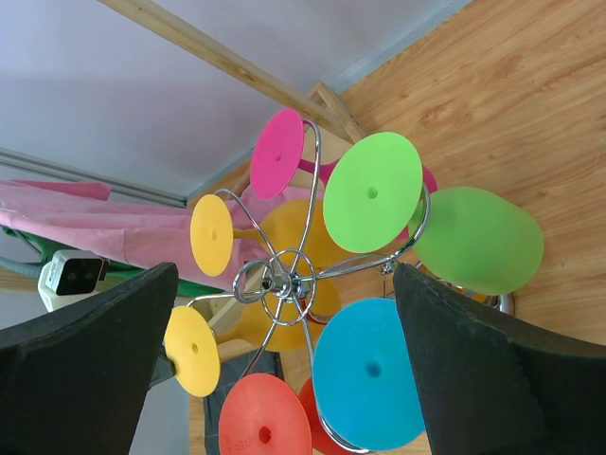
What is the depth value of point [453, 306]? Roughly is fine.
0.10 metres
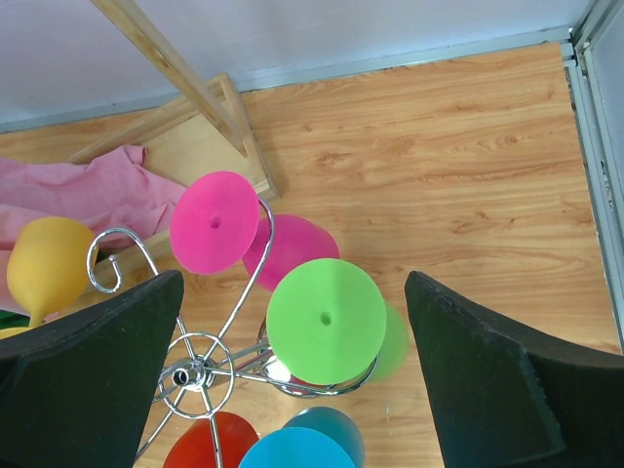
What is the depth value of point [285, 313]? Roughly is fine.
0.24 metres
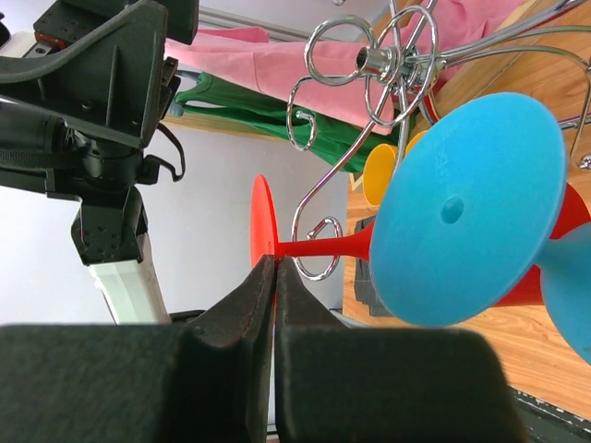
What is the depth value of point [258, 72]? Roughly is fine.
0.42 metres
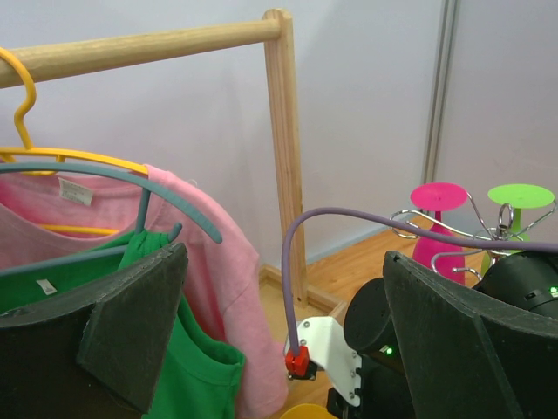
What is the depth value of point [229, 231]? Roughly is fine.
0.33 metres
